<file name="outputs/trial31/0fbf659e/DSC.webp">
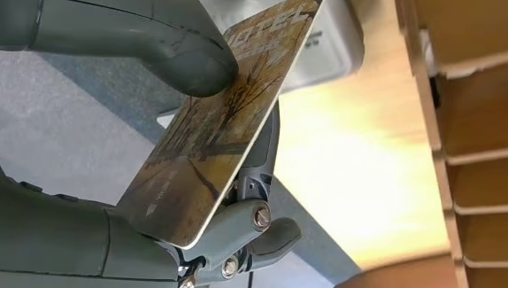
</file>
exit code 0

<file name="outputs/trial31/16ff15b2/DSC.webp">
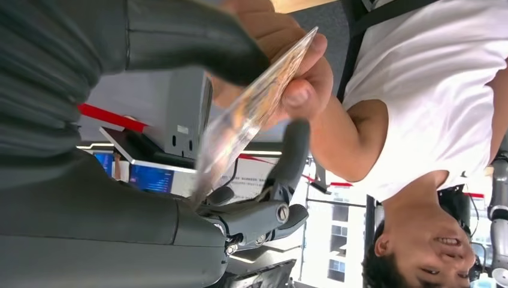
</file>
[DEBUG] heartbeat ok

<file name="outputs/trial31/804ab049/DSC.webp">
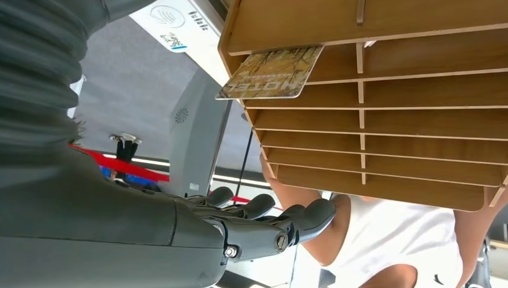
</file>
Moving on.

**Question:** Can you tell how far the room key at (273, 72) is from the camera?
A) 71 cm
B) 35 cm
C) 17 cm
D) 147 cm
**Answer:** C

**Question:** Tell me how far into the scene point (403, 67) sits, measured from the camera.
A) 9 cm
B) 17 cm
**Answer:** B

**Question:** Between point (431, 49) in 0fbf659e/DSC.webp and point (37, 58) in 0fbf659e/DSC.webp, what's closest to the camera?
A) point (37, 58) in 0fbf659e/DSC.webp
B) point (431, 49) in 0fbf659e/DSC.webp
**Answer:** B

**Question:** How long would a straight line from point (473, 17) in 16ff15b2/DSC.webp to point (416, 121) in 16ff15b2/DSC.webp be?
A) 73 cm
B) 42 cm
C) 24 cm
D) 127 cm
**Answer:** C

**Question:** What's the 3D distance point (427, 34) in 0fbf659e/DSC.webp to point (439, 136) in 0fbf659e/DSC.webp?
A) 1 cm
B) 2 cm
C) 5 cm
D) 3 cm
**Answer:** D

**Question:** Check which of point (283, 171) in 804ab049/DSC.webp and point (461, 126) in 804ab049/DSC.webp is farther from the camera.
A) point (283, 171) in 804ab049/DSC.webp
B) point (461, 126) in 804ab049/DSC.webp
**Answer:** A

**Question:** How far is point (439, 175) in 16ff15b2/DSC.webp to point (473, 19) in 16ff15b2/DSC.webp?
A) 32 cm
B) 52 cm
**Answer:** A

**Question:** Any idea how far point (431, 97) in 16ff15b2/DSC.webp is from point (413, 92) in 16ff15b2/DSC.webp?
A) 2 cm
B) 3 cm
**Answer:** B

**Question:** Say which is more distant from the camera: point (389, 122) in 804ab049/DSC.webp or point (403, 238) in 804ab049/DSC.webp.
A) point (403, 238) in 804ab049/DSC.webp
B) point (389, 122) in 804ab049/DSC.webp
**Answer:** A

